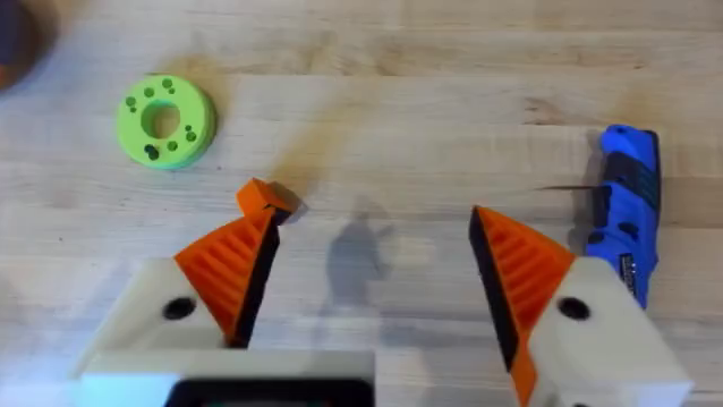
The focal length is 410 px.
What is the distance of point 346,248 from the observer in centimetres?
38.5

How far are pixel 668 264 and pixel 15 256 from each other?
0.606 metres

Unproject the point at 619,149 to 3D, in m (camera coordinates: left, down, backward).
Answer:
(-0.221, -0.047, -0.352)

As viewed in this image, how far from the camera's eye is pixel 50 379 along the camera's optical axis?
0.389m

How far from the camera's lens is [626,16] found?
392 millimetres

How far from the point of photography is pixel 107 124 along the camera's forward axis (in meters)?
0.410

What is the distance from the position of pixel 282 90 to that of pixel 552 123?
0.849 feet

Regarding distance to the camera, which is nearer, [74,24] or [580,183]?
[580,183]

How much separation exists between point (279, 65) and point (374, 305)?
248mm

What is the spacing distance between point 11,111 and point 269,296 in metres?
0.320

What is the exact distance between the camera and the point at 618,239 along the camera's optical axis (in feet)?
1.100

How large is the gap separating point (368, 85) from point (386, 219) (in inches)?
5.14

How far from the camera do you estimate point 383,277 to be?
0.380 m

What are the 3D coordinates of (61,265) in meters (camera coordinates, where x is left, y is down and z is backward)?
(0.285, 0.059, -0.398)

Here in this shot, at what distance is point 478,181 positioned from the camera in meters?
0.384

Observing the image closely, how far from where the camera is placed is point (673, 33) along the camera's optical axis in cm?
38.8

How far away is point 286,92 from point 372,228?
0.514 ft

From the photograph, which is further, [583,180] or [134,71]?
[134,71]

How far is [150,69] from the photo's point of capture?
0.413 m

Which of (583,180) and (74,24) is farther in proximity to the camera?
(74,24)

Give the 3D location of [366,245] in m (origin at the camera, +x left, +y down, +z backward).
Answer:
(-0.005, 0.039, -0.384)
